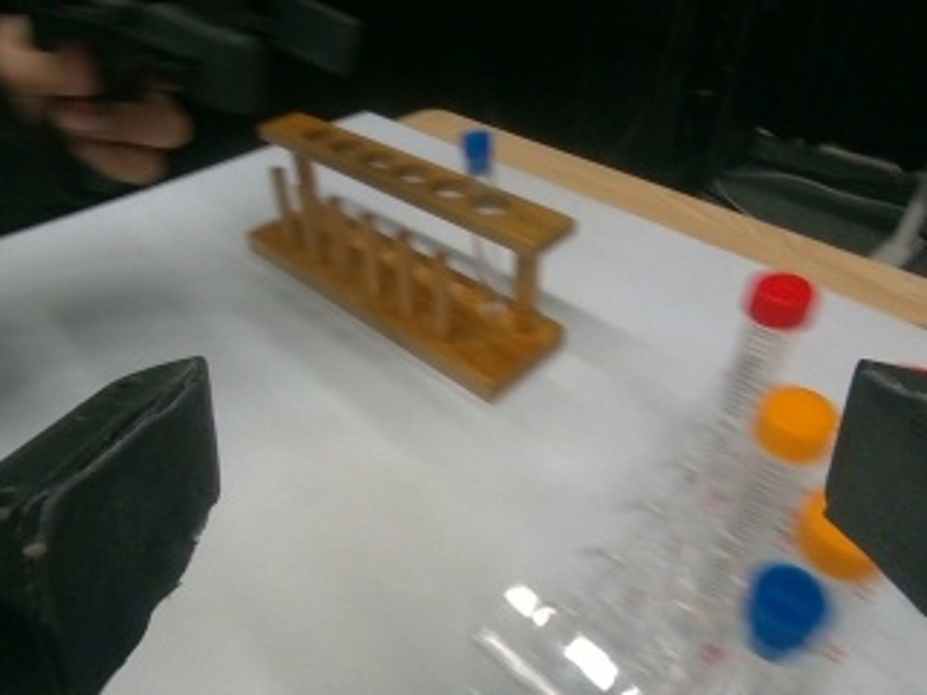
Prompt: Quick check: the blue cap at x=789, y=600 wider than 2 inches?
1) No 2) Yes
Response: 1)

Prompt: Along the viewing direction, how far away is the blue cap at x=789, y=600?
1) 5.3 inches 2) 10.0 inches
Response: 1)

